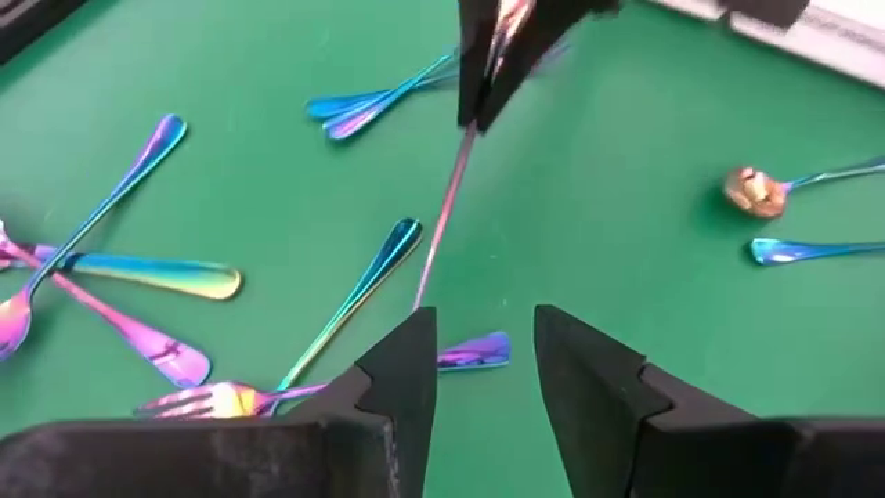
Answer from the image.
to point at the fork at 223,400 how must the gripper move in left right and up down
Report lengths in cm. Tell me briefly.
The move is 12.7 centimeters left and 9.6 centimeters down.
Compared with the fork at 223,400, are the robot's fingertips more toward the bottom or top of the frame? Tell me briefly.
The robot's fingertips are nearer the top of the frame than the fork at 223,400.
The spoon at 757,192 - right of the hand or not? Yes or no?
Yes
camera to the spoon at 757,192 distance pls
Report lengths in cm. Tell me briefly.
30.9 centimeters or so.
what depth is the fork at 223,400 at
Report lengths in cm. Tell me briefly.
23.2 centimeters.
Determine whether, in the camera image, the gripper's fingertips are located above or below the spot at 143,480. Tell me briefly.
In the camera image, the gripper's fingertips are above the spot at 143,480.
